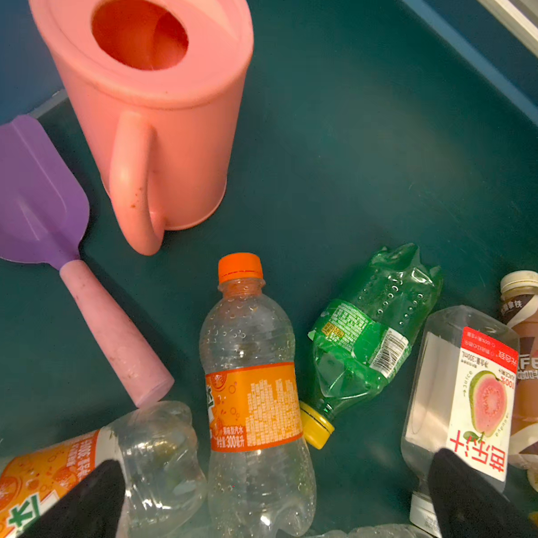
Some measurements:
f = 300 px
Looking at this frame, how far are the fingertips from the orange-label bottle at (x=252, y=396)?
Distance is 2.9 inches.
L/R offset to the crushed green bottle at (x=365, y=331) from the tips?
Just about 2.8 inches right.
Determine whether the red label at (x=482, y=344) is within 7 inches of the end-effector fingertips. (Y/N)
N
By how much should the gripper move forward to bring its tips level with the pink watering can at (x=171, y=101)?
Approximately 3.6 inches.
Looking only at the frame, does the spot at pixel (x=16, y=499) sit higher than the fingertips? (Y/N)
N.
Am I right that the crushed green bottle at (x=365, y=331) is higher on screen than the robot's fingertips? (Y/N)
Y.
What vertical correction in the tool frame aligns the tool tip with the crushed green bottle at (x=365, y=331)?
You'd move 1.2 inches down.
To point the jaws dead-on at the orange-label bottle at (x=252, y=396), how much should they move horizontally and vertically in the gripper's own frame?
You'd move 0.4 inches left and 1.2 inches down.
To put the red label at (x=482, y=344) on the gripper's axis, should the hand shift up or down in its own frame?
It's down.
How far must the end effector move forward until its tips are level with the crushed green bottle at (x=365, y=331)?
Approx. 4.9 inches.
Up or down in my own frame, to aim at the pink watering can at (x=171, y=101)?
Up, in the image.
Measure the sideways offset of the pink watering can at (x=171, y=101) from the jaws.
Best guess: 1.6 inches left.
